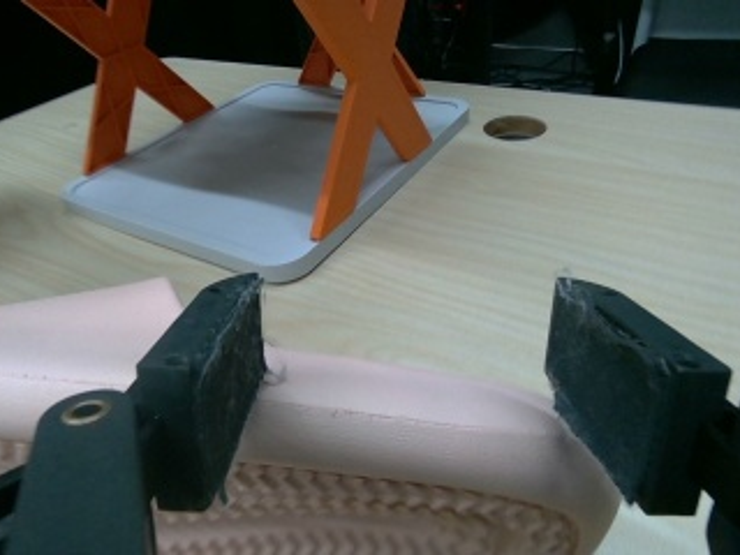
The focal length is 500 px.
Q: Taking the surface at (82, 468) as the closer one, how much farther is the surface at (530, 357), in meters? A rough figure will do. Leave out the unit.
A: 0.17
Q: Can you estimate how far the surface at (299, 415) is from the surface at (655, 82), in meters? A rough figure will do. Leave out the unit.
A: 1.10
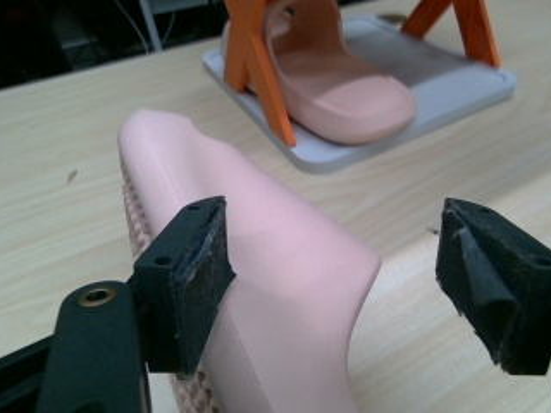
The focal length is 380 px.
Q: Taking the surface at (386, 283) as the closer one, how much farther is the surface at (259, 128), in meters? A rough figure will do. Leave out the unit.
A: 0.13
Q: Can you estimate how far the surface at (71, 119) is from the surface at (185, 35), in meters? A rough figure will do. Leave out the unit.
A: 1.92
